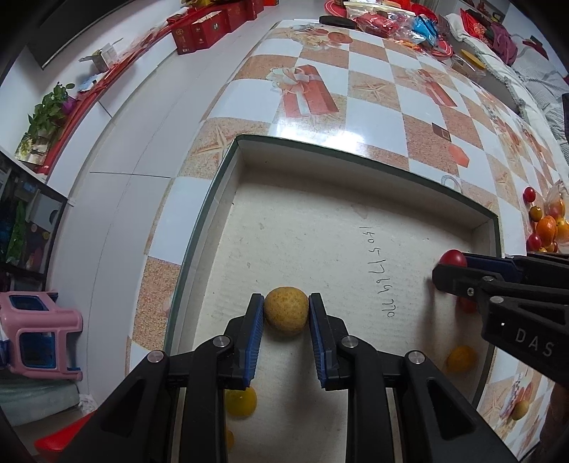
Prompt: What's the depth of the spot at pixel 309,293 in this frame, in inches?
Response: 5.2 in

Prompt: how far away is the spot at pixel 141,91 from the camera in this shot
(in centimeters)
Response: 100.1 cm

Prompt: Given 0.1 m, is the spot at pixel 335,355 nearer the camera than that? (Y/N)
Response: Y

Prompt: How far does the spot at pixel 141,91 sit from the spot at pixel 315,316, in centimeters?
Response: 174.8 cm

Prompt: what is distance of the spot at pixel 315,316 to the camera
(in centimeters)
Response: 9.9 cm

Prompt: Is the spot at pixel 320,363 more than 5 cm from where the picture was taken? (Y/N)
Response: Y

